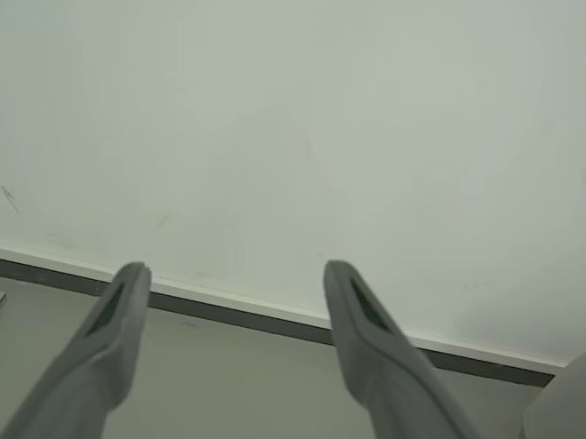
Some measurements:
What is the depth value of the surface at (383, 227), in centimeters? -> 74.1 centimeters
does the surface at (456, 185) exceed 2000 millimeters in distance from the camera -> no
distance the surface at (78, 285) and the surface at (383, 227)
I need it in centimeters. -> 54.9 centimeters
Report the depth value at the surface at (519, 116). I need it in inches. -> 26.4 inches
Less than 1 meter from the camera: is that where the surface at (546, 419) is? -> yes
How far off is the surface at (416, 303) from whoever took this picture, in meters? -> 0.821 meters
